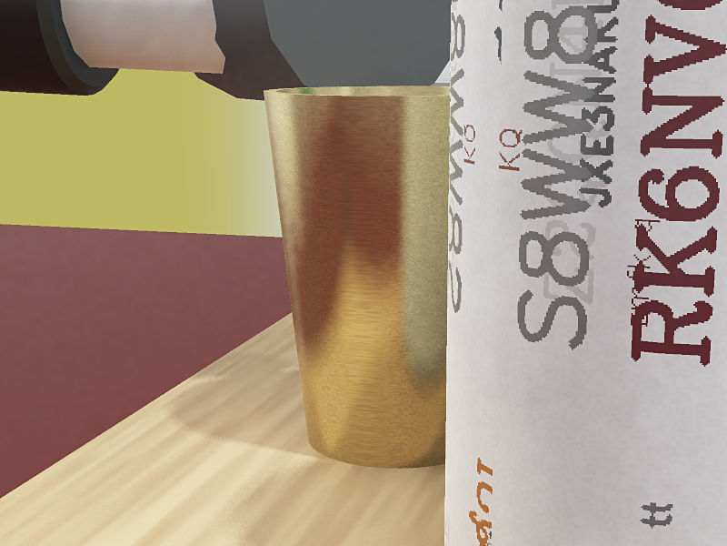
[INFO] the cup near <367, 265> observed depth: 0.27 m
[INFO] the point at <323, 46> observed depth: 0.32 m
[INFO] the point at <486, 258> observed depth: 0.19 m
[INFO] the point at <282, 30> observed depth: 0.31 m
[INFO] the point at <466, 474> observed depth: 0.20 m
